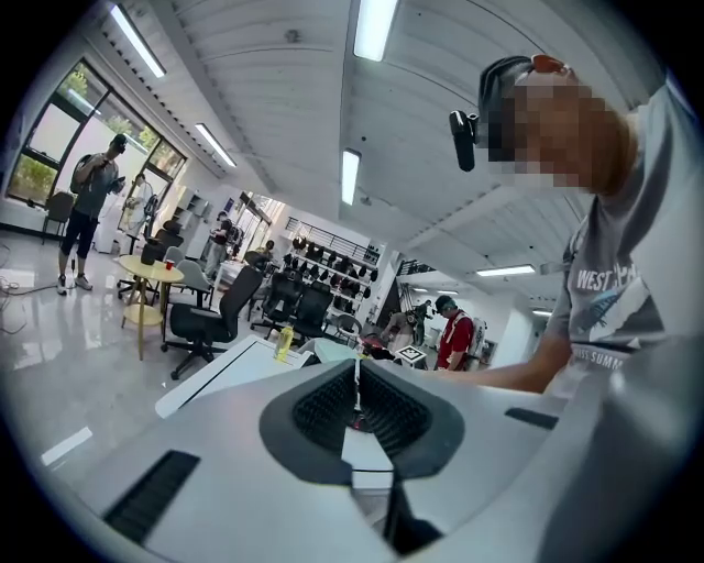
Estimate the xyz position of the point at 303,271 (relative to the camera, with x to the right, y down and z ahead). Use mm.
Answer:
(-1081, -200, 3411)

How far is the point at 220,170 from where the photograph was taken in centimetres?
329.1

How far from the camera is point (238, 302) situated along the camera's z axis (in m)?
1.250

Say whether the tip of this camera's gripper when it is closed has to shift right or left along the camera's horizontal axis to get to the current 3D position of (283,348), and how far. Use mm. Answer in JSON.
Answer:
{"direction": "left", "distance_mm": 316}

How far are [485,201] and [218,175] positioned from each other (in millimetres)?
5843

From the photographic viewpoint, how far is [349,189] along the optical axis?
2.291m

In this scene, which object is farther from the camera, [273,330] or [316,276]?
[316,276]

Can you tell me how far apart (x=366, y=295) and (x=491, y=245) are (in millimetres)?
2676

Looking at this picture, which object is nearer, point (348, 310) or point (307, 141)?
point (307, 141)

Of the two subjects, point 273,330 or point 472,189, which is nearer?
point 472,189

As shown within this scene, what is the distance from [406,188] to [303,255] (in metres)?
2.409

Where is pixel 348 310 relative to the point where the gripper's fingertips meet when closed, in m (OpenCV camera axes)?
(-0.144, 0.602, 3.458)

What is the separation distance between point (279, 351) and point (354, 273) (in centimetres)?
297.3

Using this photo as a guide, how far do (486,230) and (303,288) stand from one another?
311.9 cm

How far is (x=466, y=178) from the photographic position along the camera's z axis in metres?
1.591

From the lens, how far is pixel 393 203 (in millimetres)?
2848

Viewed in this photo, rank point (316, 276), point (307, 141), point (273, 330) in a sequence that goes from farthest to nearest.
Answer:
point (316, 276), point (273, 330), point (307, 141)

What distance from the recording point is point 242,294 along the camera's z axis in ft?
4.236

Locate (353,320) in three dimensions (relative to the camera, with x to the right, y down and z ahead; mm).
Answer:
(-16, 851, 3467)

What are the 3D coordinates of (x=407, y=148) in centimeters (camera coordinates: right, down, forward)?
(61.5, -152.7, 158.3)

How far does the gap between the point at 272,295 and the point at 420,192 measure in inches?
106.49

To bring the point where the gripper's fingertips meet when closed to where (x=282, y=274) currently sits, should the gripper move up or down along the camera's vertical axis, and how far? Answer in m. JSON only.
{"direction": "up", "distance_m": 0.144}

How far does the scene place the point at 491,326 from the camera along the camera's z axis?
378.4cm

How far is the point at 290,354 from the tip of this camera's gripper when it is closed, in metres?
0.782

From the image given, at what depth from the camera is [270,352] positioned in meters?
0.682

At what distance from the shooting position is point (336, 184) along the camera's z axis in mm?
2849

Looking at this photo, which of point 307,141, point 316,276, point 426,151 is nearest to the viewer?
point 426,151
